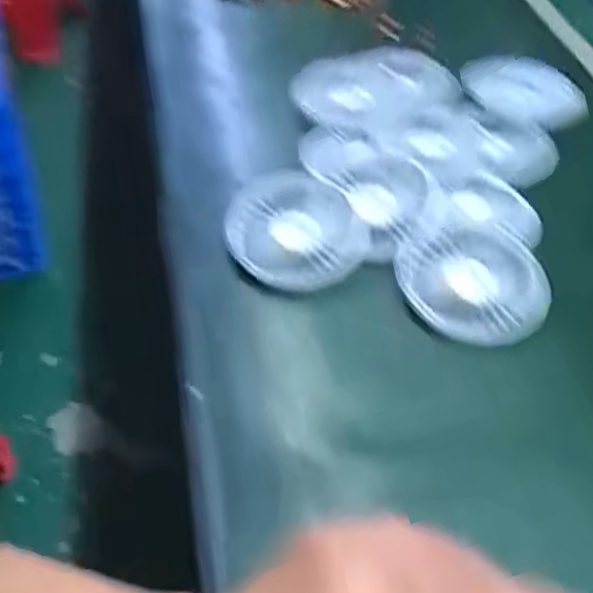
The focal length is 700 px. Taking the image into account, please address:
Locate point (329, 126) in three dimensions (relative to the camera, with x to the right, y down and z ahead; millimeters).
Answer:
(27, -139, 579)

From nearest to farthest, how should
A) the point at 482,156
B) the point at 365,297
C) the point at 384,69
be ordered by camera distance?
the point at 365,297, the point at 482,156, the point at 384,69

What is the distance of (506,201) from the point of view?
1.721 feet

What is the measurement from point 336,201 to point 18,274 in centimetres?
107.4

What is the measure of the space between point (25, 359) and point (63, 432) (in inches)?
7.55

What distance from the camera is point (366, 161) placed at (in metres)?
0.53

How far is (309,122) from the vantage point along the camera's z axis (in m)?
0.57

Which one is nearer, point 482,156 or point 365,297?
point 365,297

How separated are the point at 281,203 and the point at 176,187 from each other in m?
0.22

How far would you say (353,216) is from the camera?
0.49m

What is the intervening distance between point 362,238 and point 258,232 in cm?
7.1

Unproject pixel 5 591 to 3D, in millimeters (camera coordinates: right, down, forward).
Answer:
(-120, 122, 286)

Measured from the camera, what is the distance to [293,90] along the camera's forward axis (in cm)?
59.9

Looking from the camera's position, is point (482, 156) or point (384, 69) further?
point (384, 69)

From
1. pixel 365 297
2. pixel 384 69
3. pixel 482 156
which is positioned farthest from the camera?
pixel 384 69

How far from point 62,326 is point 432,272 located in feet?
3.33

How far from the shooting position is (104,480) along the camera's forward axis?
3.660ft

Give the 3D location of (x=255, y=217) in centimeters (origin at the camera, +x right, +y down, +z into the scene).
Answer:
(-2.9, -5.5, 48.7)

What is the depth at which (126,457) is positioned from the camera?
110.0 centimetres

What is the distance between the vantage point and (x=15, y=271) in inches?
54.79

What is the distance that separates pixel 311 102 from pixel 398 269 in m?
0.20

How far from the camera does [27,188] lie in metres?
1.30
